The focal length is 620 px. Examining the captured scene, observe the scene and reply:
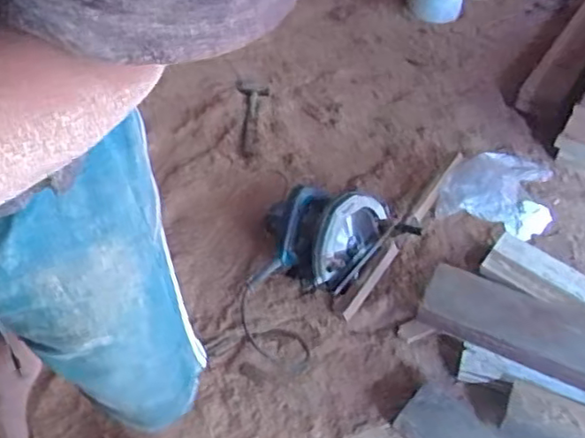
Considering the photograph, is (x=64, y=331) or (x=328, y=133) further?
(x=328, y=133)

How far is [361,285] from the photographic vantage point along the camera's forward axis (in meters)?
1.19

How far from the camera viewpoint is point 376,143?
1450 millimetres

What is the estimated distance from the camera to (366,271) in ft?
3.93

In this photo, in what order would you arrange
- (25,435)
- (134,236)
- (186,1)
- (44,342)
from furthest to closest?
1. (25,435)
2. (44,342)
3. (134,236)
4. (186,1)

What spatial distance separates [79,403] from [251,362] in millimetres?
325

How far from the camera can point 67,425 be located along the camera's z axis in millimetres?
1108

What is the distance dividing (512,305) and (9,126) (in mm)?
917

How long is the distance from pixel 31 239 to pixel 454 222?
951 millimetres

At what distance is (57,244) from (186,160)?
952mm

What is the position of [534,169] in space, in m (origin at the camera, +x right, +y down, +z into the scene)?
(0.468, -0.095, 1.204)

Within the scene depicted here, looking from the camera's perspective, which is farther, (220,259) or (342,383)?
(220,259)

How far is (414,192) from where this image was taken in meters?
1.35

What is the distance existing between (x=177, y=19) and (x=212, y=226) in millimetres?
1106

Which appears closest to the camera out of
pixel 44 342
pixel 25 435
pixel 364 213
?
pixel 44 342

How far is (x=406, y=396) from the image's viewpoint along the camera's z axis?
3.443 feet

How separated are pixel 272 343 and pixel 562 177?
716 millimetres

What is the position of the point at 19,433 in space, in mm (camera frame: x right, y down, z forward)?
(-467, 367, 1063)

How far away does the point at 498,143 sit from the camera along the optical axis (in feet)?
4.80

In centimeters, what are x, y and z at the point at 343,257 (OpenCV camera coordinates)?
(9.7, 7.3, 118.1)

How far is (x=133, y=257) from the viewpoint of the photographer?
553 millimetres

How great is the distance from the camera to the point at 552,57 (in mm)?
1526

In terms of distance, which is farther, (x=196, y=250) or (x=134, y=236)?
(x=196, y=250)
